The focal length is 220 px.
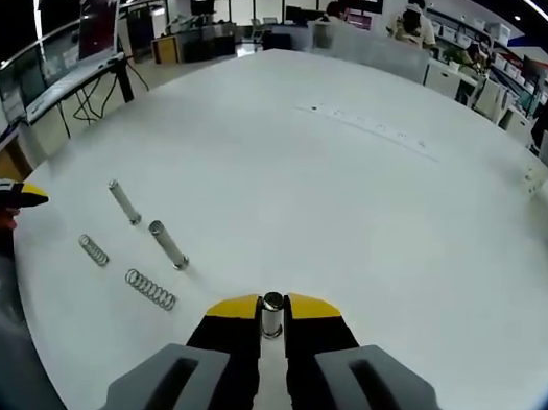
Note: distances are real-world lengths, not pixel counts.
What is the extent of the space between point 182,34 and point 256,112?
205.59 inches

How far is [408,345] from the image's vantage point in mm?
133

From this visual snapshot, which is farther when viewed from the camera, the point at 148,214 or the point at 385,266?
the point at 148,214

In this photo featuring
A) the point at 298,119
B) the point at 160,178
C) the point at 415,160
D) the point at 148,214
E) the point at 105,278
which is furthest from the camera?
the point at 298,119

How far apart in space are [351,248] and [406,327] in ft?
0.306

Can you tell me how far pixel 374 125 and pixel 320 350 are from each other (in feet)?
1.307

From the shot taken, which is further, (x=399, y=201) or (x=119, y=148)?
(x=119, y=148)

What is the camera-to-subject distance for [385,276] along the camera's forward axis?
0.178m

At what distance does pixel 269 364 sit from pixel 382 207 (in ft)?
0.652

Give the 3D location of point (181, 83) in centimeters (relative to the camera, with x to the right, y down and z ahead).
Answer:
(-27.1, -35.6, 54.3)

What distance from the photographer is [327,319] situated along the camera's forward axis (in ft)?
0.267

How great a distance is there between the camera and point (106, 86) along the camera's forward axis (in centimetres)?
327.7

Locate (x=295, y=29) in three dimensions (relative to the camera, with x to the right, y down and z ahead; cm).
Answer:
(48.5, -355.5, 347.0)

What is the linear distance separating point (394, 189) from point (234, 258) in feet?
0.685

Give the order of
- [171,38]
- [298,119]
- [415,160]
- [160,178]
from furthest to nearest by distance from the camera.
1. [171,38]
2. [298,119]
3. [415,160]
4. [160,178]

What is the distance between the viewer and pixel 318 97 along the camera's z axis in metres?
0.444

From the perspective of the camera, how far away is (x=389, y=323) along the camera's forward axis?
0.487ft

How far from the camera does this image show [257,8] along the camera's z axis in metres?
3.886

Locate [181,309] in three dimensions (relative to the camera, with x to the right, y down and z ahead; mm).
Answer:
(-76, 87, 159)

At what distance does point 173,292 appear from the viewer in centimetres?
16.8

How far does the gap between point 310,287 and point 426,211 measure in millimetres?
178

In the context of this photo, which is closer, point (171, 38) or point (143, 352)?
point (143, 352)

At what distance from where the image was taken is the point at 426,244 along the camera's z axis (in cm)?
19.8
